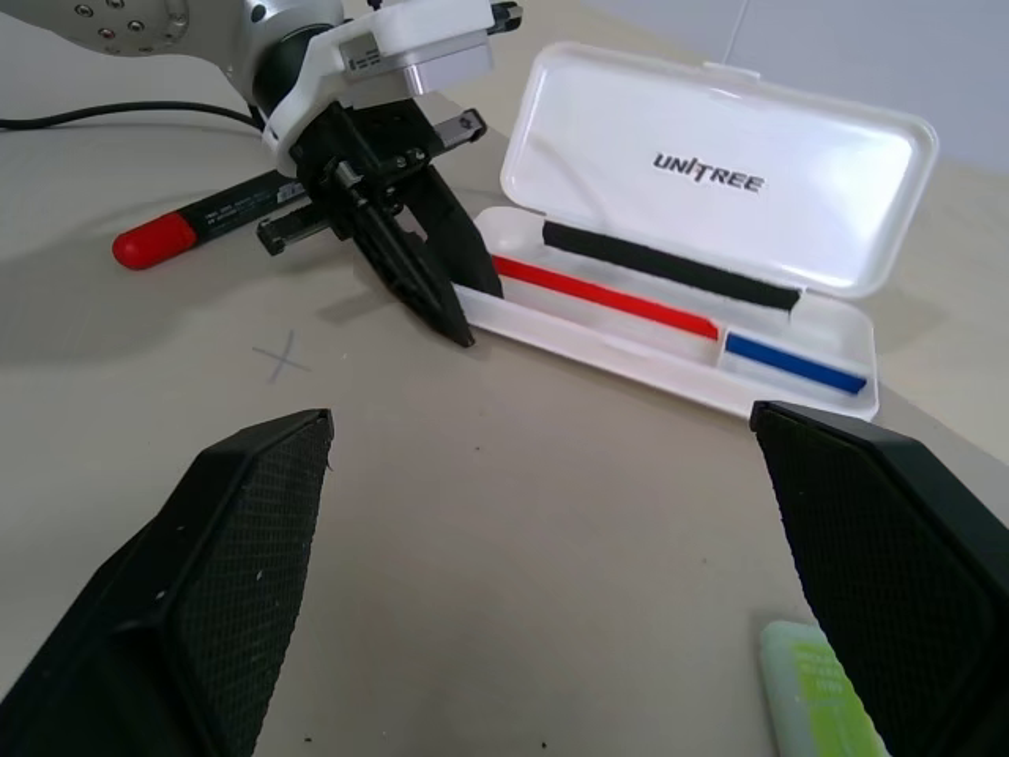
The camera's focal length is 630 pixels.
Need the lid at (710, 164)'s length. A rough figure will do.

approximately 18 centimetres

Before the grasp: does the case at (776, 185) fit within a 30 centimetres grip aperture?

yes

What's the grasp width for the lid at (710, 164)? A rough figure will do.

approximately 8 centimetres

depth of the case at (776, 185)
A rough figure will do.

approximately 28 centimetres

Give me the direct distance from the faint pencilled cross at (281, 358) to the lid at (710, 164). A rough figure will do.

approximately 21 centimetres

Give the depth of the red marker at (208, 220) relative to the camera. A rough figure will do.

approximately 29 centimetres

